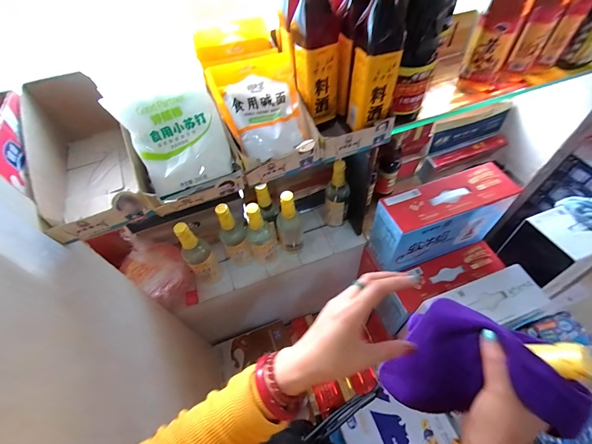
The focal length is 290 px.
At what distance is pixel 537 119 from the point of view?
845 millimetres

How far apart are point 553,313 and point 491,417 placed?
1.185 meters

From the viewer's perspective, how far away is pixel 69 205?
1.453ft

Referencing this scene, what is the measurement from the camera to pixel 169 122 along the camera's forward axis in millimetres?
425

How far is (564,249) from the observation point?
650 millimetres

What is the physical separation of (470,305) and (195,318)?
2.286ft

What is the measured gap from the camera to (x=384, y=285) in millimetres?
288

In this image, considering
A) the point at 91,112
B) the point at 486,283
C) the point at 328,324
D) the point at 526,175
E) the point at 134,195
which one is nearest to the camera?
the point at 328,324

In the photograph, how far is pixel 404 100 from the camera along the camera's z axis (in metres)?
0.501

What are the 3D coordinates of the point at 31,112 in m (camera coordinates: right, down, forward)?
(-0.369, -0.153, 0.404)

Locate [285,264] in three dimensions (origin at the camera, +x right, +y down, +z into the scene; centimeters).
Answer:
(-2.9, 12.1, 82.8)

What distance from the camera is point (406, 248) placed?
70.3 cm

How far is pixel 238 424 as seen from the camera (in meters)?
0.292

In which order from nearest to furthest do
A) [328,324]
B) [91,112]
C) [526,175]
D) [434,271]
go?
[328,324], [91,112], [434,271], [526,175]

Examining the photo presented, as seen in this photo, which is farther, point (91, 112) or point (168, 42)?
point (168, 42)

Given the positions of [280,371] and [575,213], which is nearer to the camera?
[280,371]

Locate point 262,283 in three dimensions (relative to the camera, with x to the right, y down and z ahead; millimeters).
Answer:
(-95, 177, 829)

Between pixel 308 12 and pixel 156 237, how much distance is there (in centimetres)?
61.0

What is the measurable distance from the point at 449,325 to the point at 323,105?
375 mm

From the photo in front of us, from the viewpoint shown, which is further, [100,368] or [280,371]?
[100,368]

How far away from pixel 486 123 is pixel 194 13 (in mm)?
952

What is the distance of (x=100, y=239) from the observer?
720mm

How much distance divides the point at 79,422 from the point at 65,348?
86 mm
